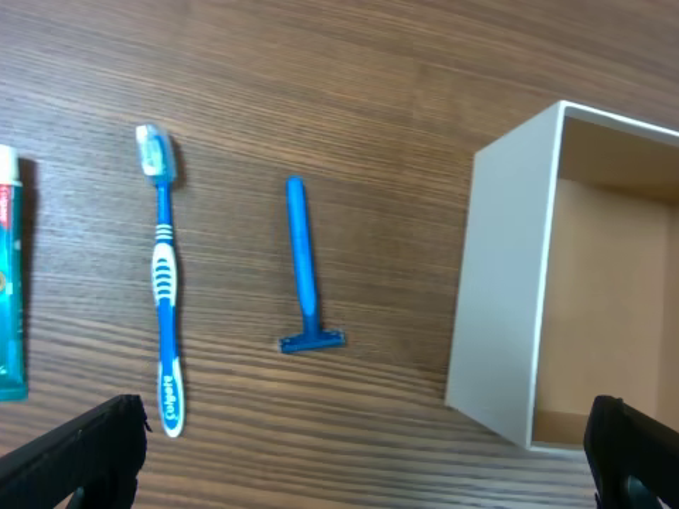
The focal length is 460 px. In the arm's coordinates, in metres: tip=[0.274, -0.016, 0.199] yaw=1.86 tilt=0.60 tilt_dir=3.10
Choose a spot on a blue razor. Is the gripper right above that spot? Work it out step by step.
Blue razor: at (316, 338)
Where the gripper would land: (295, 340)
Gap right in the picture ≈ 0.013 m
Gap up in the picture ≈ 0.001 m
Picture right, in the arm's axes = (cos(yaw), sin(yaw)) = (cos(1.86), sin(1.86)) = (-0.285, 0.958)
Picture up, in the arm's axes = (-sin(yaw), cos(yaw)) = (-0.958, -0.285)
Move = gap right * picture right + gap up * picture up = 0.013 * (-0.285, 0.958) + 0.001 * (-0.958, -0.285) = (-0.005, 0.012) m
Goal = tip + move = (0.274, -0.016) + (-0.005, 0.012) = (0.269, -0.004) m
Length of the move = sqrt((-0.005)^2 + 0.012^2) = 0.013 m
Lined up (within 0.02 m)? 0.013 < 0.02, so yes
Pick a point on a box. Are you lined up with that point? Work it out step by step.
Box: at (637, 280)
Where the gripper would land: (295, 340)
Gap right in the picture ≈ 0.273 m
Gap up in the picture ≈ 0.045 m
Picture right, in the arm's axes = (cos(yaw), sin(yaw)) = (cos(1.86), sin(1.86)) = (-0.285, 0.958)
Picture up, in the arm's axes = (-sin(yaw), cos(yaw)) = (-0.958, -0.285)
Move = gap right * picture right + gap up * picture up = 0.273 * (-0.285, 0.958) + 0.045 * (-0.958, -0.285) = (-0.121, 0.249) m
Goal = tip + move = (0.274, -0.016) + (-0.121, 0.249) = (0.153, 0.233) m
Length of the move = sqrt((-0.121)^2 + 0.249^2) = 0.277 m
Lined up (within 0.02 m)? 0.277 >= 0.02, so no
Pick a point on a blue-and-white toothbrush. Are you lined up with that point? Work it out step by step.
Blue-and-white toothbrush: at (152, 139)
Where the gripper would land: (295, 340)
Gap right in the picture ≈ -0.089 m
Gap up in the picture ≈ 0.120 m
Picture right, in the arm's axes = (cos(yaw), sin(yaw)) = (cos(1.86), sin(1.86)) = (-0.285, 0.958)
Picture up, in the arm's axes = (-sin(yaw), cos(yaw)) = (-0.958, -0.285)
Move = gap right * picture right + gap up * picture up = -0.089 * (-0.285, 0.958) + 0.120 * (-0.958, -0.285) = (-0.090, -0.119) m
Goal = tip + move = (0.274, -0.016) + (-0.090, -0.119) = (0.184, -0.135) m
Length of the move = sqrt((-0.090)^2 + (-0.119)^2) = 0.149 m
Lined up (within 0.02 m)? 0.149 >= 0.02, so no
